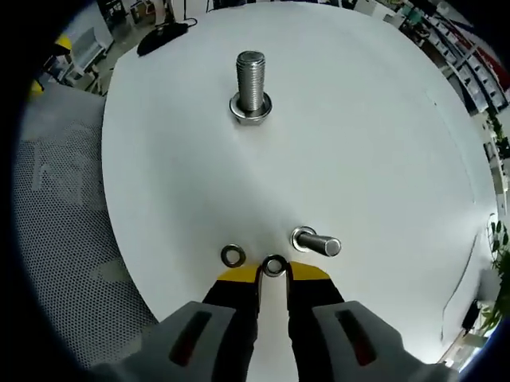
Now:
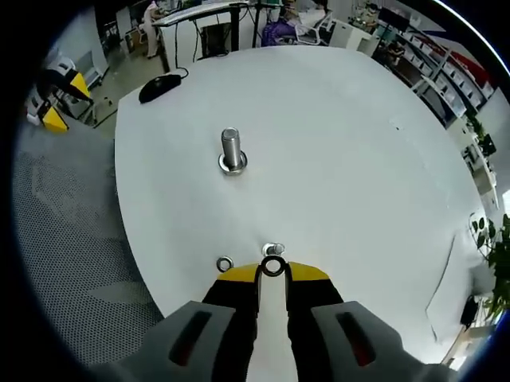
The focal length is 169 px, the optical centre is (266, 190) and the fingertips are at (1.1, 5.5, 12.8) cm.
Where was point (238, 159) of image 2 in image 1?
[260, 100]
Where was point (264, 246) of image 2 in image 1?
[292, 230]
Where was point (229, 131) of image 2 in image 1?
[249, 54]
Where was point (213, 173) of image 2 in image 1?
[222, 119]
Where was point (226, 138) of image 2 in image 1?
[245, 63]
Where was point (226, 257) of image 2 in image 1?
[234, 244]
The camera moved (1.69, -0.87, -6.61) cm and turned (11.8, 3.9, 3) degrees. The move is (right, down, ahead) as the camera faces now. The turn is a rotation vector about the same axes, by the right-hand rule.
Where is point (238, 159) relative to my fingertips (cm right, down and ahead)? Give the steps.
Match in image 1: (260, 100)
Lens distortion: too large to triangulate
Estimated depth ~ 20.3 cm
Right of the camera = (x - centre x) * depth / focal length = (238 - 266) * 20.3 / 169 = -3.4 cm
Down from the camera = (y - centre y) * depth / focal length = (159 - 190) * 20.3 / 169 = -3.7 cm
Offset = (right, down, depth) - fingertips = (-3.4, -3.7, 20.3) - (1.1, 5.5, 12.8) = (-4.5, -9.2, 7.5) cm
If I closed now, would that point be between the fingertips? no
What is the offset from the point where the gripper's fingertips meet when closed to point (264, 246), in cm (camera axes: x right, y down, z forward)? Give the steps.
Match in image 1: (292, 230)
Lens distortion: small
With the camera's turn undone = (292, 230) rotated by (-11.8, -3.9, -3) degrees = (285, 267)
Parallax in x = 285 - 264 = 21 px
Pixels from centre = 285 - 266 = 19 px
Depth = (focal length * move right - pixels from centre * move ahead) / parallax = (169 * 1.69 - 19 * (-6.61)) / 21 = (285.61 - (-125.59)) / 21 = 411.2 / 21 = 19.6 cm
Right of the camera ~ -0.3 cm
Down from the camera ~ 6.8 cm
Offset = (right, down, depth) - fingertips = (-0.3, 6.8, 19.6) - (1.1, 5.5, 12.8) = (-1.4, 1.3, 6.8) cm
If I closed now, would that point be between the fingertips? no
